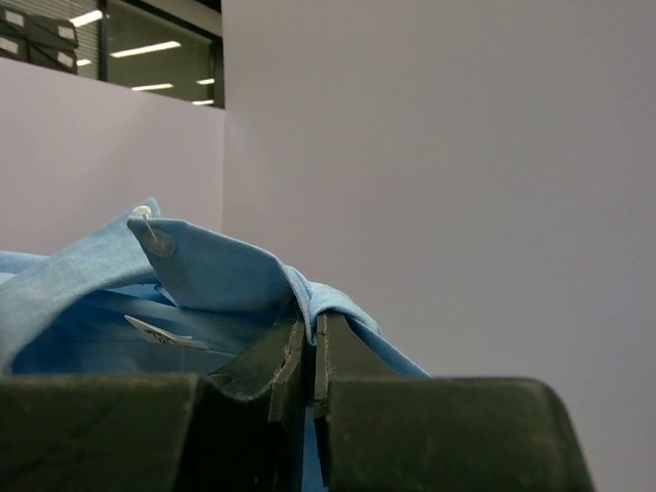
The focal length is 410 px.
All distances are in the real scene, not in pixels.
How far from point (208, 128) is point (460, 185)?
648 mm

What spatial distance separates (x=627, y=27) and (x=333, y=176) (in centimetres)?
53.5

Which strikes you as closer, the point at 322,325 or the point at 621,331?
the point at 322,325

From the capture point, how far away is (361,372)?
77mm

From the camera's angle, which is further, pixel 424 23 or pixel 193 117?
pixel 193 117

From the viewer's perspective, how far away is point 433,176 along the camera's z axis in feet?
2.442

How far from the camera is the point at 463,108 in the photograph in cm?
70.0

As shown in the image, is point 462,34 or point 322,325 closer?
point 322,325

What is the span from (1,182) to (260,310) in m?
0.885

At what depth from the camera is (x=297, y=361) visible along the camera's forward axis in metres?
0.086

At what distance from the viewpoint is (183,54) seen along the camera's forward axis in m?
3.216

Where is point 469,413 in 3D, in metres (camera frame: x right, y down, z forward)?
(0.011, 0.013, 0.032)

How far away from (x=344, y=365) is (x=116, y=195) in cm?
97.1

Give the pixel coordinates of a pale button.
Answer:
(144, 213)

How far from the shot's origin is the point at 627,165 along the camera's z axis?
58.2 centimetres

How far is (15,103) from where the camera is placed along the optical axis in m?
0.772

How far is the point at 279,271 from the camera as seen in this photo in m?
0.137

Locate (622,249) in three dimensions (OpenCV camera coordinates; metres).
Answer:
(0.434, 0.001, 0.595)
